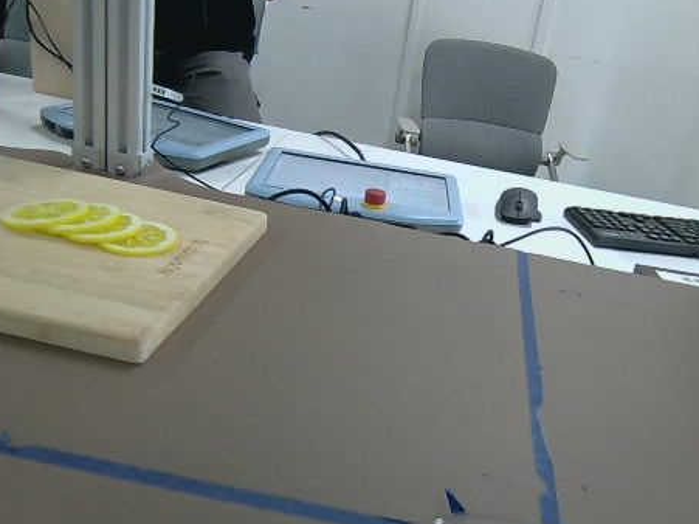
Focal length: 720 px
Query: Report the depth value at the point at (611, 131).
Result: 249.4 centimetres
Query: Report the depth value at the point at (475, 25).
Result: 242.3 centimetres
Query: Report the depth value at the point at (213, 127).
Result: 119.4 centimetres
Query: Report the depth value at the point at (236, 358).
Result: 44.8 centimetres
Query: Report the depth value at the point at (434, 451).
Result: 38.9 centimetres
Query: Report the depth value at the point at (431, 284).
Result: 58.9 centimetres
